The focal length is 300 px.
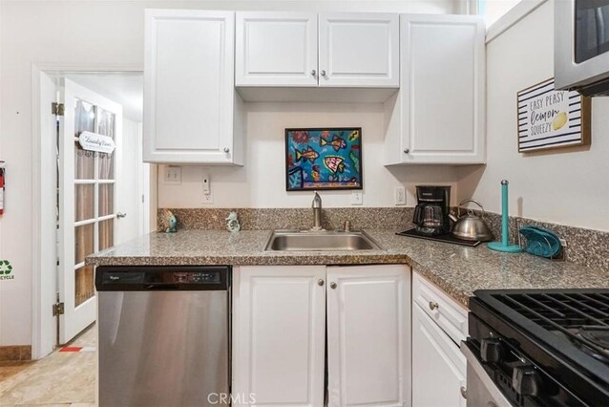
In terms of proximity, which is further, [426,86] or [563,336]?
[426,86]

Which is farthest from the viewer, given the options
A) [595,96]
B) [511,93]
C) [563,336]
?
[511,93]

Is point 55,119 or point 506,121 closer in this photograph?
point 506,121

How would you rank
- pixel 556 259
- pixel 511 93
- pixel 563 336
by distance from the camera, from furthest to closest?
pixel 511 93
pixel 556 259
pixel 563 336

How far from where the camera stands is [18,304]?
2013 millimetres

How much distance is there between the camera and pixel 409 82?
5.63 ft

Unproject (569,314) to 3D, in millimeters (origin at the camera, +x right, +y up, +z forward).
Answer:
(629, -264, 717)

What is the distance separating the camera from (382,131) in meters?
2.07

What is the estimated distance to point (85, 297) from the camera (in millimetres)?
2443

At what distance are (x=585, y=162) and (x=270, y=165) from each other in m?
1.59

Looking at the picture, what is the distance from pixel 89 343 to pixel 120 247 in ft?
4.50

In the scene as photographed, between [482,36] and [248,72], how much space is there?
1345 mm

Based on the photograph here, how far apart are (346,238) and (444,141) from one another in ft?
2.65

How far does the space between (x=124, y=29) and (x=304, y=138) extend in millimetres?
1403

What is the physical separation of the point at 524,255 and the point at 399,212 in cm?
83

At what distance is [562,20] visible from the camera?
0.75 metres

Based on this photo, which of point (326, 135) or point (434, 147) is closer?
point (434, 147)

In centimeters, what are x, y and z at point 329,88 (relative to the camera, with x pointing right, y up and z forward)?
(15, 67, 174)

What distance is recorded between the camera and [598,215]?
3.62ft

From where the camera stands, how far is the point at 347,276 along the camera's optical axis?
1374 mm

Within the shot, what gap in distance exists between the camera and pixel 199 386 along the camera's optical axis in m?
1.34

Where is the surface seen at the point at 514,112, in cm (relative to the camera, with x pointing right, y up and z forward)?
(107, 46, 153)

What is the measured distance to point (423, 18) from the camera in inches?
67.1
